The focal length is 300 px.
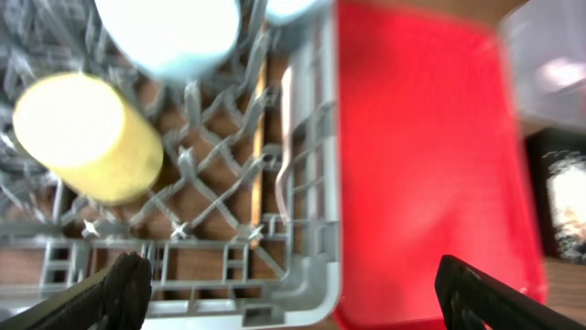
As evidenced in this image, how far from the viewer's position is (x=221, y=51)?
0.24 m

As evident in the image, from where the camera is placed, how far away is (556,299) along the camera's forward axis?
39.2 cm

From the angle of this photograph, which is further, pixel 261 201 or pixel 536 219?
pixel 536 219

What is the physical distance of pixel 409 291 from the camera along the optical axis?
33.5 cm

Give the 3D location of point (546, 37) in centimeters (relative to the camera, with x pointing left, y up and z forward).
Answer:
(-36.3, 18.5, 42.3)

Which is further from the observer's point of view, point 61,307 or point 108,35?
point 108,35

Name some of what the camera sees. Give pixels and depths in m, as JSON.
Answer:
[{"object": "yellow cup", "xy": [86, 137], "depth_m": 0.171}]

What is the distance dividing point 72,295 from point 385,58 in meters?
0.41

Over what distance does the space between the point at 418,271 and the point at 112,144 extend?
332 mm

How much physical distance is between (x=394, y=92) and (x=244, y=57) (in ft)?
0.64

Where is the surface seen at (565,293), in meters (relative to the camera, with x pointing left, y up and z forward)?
(-0.367, -0.172, 0.398)

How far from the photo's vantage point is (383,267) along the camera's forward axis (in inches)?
13.07

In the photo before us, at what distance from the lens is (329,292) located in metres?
0.21

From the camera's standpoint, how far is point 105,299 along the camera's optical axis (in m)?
0.07

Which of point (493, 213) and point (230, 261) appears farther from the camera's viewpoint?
point (493, 213)

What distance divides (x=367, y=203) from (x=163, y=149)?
0.737ft

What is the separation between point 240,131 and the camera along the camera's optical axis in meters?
0.31

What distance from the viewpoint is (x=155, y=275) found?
262 mm
